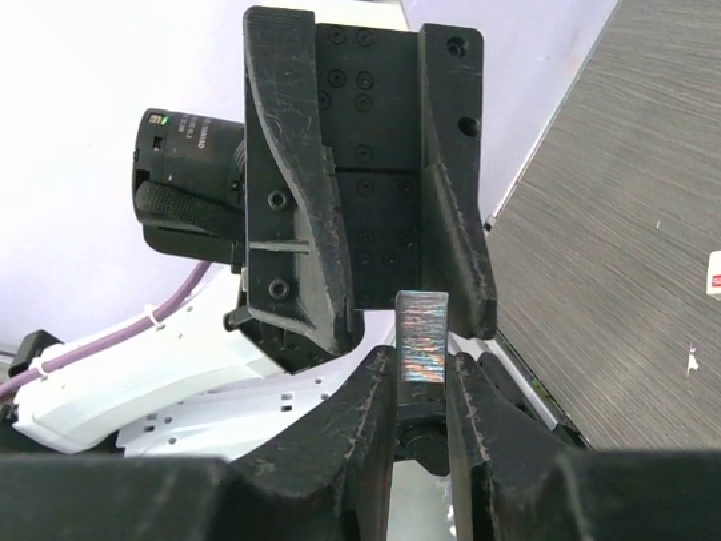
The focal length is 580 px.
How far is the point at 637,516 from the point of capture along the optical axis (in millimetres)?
29

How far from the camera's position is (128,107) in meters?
0.606

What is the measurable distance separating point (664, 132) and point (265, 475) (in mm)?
494

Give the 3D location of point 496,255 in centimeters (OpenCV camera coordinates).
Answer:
(15.3, -1.7, 63.2)

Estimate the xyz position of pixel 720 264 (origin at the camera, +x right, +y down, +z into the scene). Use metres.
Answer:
(0.238, -0.004, 0.354)

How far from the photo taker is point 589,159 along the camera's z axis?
540 millimetres

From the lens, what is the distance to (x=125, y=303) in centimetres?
69.0

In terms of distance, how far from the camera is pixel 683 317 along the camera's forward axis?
0.384m

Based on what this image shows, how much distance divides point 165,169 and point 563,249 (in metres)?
0.383

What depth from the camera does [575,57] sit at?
0.628m

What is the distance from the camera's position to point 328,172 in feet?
0.531

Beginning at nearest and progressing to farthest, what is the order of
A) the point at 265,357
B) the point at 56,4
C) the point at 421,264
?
the point at 421,264, the point at 265,357, the point at 56,4

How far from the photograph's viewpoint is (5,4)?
0.555m

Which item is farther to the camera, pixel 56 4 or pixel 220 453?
pixel 56 4

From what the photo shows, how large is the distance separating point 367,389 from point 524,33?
0.626 meters

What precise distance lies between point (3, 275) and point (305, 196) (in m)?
0.615

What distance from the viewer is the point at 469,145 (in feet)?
0.583

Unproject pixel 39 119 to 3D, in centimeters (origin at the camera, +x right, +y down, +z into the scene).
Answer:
(-30.5, -14.4, 59.8)

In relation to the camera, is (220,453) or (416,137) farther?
(220,453)

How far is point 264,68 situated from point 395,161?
1.97 inches

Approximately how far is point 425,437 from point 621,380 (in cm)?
15.6

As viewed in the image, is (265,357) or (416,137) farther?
(265,357)

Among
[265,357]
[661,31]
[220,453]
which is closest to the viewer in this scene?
[265,357]
